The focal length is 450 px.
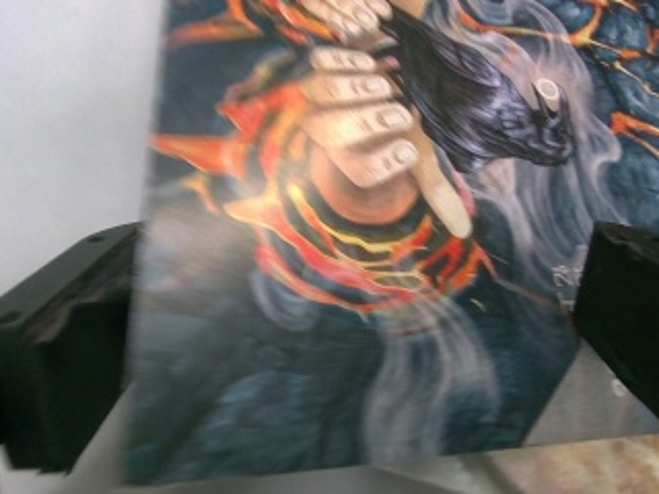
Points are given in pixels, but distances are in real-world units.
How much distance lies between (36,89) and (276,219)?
0.088 m

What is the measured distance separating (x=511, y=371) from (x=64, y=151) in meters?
0.120

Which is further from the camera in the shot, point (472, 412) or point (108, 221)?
point (108, 221)

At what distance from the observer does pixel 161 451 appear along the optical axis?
0.232 feet

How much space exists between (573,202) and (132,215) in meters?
0.106

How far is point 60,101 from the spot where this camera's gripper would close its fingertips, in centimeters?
9.8

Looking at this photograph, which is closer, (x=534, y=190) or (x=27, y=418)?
(x=27, y=418)

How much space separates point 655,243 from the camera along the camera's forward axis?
0.077m

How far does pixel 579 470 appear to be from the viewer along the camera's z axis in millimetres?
104

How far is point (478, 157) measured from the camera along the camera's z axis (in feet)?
0.315

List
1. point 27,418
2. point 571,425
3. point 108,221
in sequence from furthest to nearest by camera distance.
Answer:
point 108,221
point 571,425
point 27,418

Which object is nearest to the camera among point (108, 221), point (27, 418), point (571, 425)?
point (27, 418)

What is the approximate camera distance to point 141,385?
0.072 metres

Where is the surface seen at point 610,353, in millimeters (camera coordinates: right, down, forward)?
(52, 19, 80)

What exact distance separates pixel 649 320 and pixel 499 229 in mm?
31

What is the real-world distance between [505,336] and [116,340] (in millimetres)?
70

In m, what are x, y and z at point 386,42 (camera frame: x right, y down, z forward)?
(0.013, -0.047, 0.102)

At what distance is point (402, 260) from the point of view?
8.6cm

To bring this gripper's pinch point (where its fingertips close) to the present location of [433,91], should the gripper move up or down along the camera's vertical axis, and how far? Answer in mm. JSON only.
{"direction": "up", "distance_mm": 41}

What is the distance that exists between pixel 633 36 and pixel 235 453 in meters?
0.148

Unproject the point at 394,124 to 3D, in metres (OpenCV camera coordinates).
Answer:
(0.014, -0.026, 0.095)

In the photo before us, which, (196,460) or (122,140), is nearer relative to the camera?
(196,460)

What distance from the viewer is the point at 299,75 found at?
9.5 cm

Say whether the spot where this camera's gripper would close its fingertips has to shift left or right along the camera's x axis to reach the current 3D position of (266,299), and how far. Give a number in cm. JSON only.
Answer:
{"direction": "left", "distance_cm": 2.4}

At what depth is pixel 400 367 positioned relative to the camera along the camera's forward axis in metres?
0.081

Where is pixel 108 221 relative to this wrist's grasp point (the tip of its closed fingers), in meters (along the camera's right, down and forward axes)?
(-0.068, -0.013, 0.001)

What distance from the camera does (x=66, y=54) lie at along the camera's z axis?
0.420 ft
